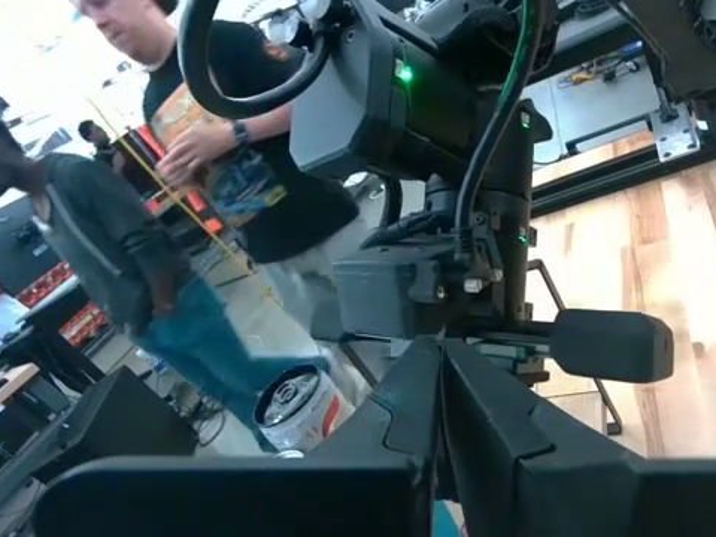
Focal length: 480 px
The camera depth at the surface at [506, 246] is 9 inches.
The camera depth at the surface at [306, 33] is 8 inches.
The camera is separated from the surface at [454, 130] by 8 inches.
The distance between the lens and the surface at [692, 390] is 15 inches.
Straight-line distance, the surface at [33, 440] to the surface at [454, 130]: 111 inches.
The photo places the surface at [349, 105] at a depth of 8 inches.
The surface at [33, 440] lies at roughly 94 inches from the camera.
